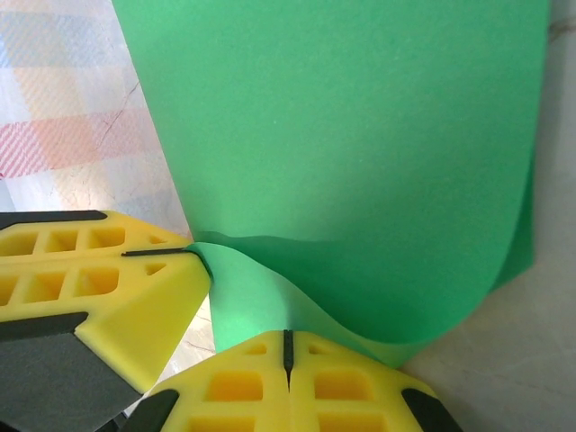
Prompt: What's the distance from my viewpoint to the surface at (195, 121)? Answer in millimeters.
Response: 93 millimeters.

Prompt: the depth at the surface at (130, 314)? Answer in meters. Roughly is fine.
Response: 0.09 meters or so.

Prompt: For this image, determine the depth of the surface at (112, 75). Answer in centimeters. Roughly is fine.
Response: The depth is 13 centimeters.

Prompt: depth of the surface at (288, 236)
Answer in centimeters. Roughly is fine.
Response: 8 centimeters from the camera.

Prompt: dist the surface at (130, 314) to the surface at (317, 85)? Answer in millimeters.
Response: My estimate is 72 millimeters.

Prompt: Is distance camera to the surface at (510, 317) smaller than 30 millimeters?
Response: No.

